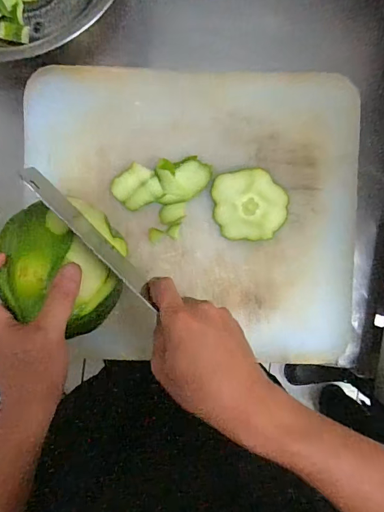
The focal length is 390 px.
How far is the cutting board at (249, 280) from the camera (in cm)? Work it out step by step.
Edge pixels: (24, 165), (358, 165)
Actual span ~ 39.8 cm
Span in the image = 358 - 24 = 334 px
Depth = focal length * actual span / span in the image = 390 * 39.8 / 334 = 46.5 cm
